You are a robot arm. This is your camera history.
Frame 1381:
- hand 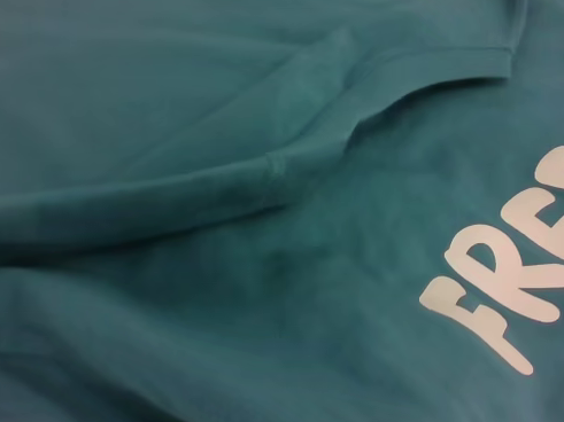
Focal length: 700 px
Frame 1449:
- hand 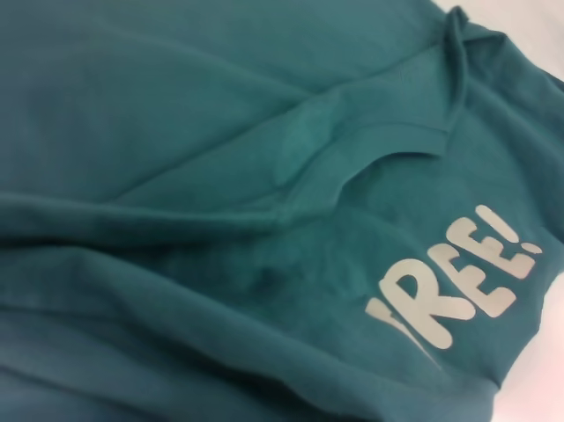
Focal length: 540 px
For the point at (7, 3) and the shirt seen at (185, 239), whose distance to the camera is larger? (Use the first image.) The point at (7, 3)
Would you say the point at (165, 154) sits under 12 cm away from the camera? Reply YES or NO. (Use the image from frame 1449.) NO
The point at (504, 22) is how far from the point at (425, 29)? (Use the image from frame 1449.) 15.2 cm
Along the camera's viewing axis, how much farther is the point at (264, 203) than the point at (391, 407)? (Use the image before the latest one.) 5.8 cm
